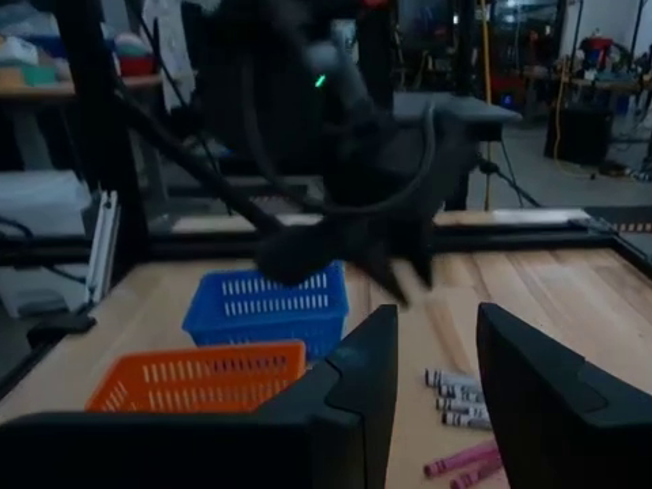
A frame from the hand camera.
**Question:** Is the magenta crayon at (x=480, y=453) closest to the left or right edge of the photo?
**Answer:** Right.

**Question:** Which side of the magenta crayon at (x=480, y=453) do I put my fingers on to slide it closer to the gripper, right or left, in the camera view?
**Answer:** Right.

